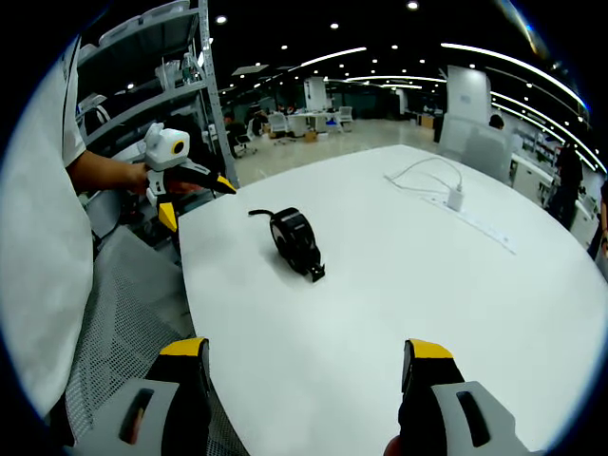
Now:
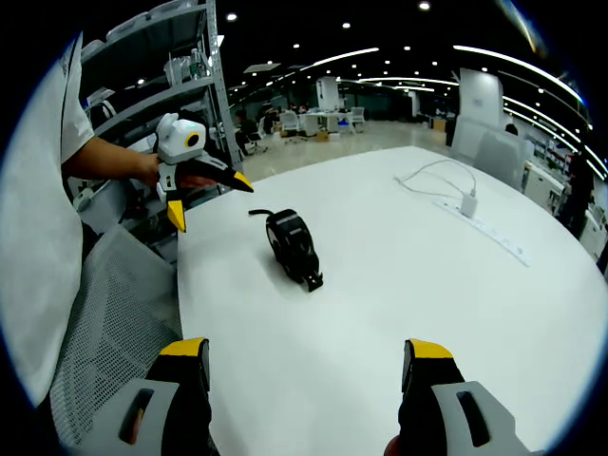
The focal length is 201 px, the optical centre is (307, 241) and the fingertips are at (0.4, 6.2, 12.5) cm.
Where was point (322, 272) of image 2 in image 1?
[324, 264]
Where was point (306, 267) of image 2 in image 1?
[309, 260]
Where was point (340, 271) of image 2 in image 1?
[340, 263]
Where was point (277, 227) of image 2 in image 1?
[282, 224]
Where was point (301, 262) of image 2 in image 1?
[305, 255]
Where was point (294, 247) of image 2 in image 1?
[299, 241]
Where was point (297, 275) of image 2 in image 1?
[301, 267]
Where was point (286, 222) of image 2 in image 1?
[290, 219]
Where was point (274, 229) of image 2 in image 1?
[279, 226]
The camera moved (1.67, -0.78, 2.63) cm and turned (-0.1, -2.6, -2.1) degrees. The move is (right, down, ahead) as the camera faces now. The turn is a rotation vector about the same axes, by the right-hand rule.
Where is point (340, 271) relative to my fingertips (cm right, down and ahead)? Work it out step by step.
Same point in image 1: (340, 263)
Lens distortion: small
Without the rotation = (340, 263) rotated by (0.1, 2.6, 2.1) degrees = (349, 264)
Disparity in x = 349 - 340 = 9 px, too small to triangulate
Depth by eye: about 28.3 cm
Right of the camera: about 4.8 cm
Down from the camera: about 4.2 cm
Offset = (right, down, depth) - fingertips = (4.8, 4.2, 28.3) - (0.4, 6.2, 12.5) = (4.4, -2.0, 15.8) cm
Between the fingers? no
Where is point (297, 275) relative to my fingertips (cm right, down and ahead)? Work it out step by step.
Same point in image 1: (301, 267)
Lens distortion: small
Without the rotation = (301, 267) rotated by (0.1, 2.6, 2.1) degrees = (309, 267)
Disparity in x = 309 - 297 = 12 px
Pixels from centre = 309 - 307 = 2 px
Depth = (focal length * move right - pixels from centre * move ahead) / disparity = (201 * 1.67 - 2 * 2.63) / 12 = (335.67 - 5.26) / 12 = 330.41 / 12 = 27.5 cm
Right of the camera = (x - centre x) * depth / focal length = (297 - 307) * 27.5 / 201 = -1.4 cm
Down from the camera = (y - centre y) * depth / focal length = (275 - 241) * 27.5 / 201 = 4.7 cm
Offset = (right, down, depth) - fingertips = (-1.4, 4.7, 27.5) - (0.4, 6.2, 12.5) = (-1.8, -1.5, 15.0) cm
Between the fingers? no
